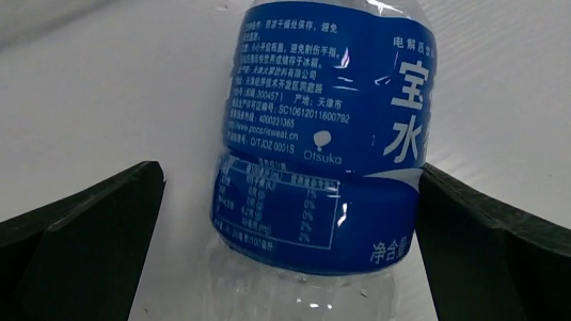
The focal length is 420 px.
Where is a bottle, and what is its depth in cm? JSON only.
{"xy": [328, 115], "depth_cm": 10.0}
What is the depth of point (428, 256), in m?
0.129
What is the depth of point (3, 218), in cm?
15.8
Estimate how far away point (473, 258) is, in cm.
9.5
